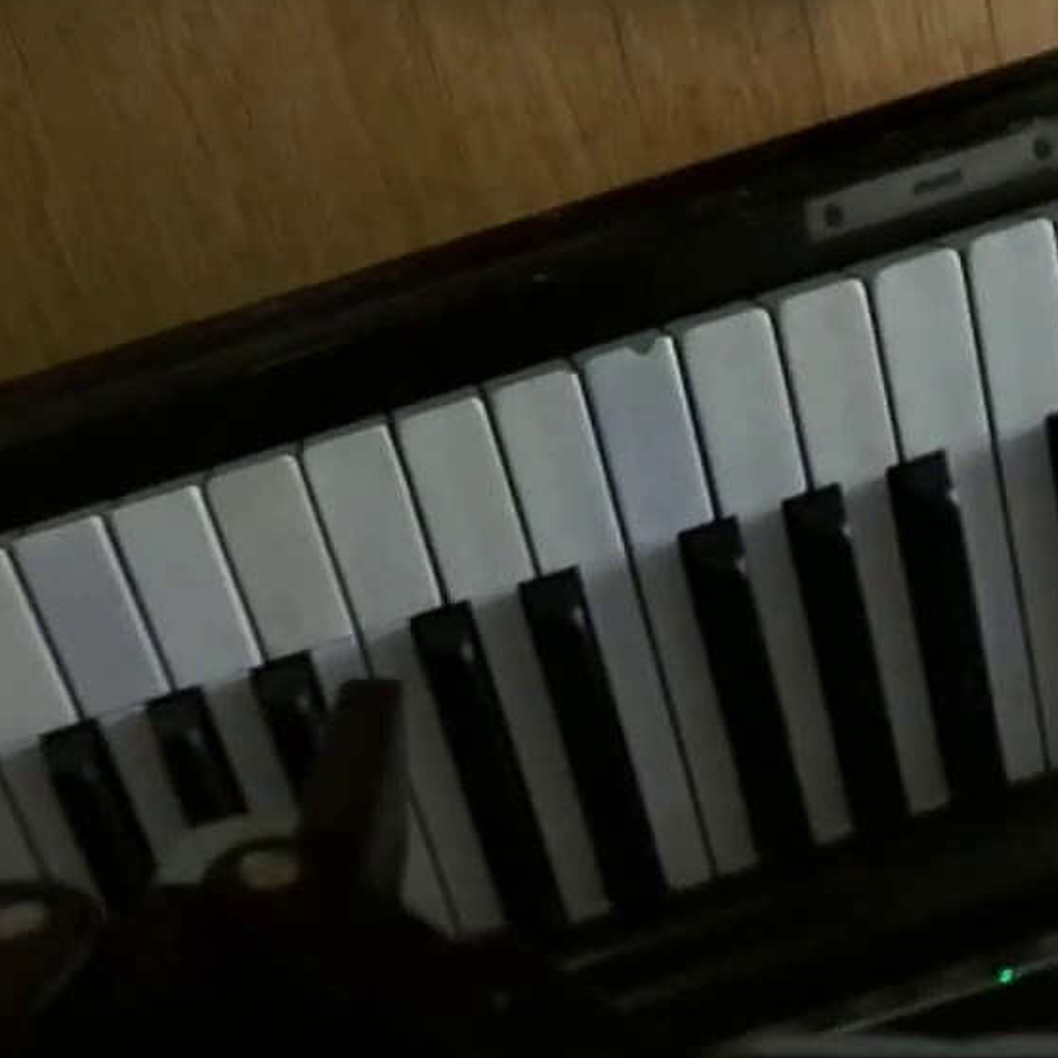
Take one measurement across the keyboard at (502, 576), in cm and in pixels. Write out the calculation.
Actual size ≈ 18.7 cm
Edge pixels: (414, 259), (604, 941)
Size in the image = sqrt((604 - 414)^2 + (941 - 259)^2) = 708 px
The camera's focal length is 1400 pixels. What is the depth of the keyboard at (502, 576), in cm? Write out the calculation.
Depth = focal length * actual size / size in the image = 1400 * 18.7 / 708 = 37.0 cm
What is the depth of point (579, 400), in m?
0.328
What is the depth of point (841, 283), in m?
0.328
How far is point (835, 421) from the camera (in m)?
0.337
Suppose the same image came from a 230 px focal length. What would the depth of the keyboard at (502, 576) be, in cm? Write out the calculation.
Depth = focal length * actual size / size in the image = 230 * 18.7 / 708 = 6.1 cm
